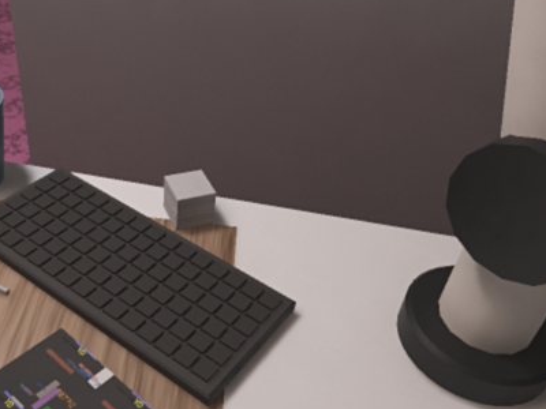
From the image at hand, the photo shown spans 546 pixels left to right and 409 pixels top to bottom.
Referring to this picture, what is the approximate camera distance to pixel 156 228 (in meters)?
0.604

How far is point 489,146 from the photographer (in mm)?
429

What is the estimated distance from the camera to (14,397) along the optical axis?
1.442 feet

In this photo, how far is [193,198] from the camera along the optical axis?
61.2 centimetres

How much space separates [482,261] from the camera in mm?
465

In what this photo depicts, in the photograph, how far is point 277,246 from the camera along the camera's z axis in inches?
25.10

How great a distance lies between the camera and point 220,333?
0.515 m

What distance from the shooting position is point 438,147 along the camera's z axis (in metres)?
1.024

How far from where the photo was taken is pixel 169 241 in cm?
59.2
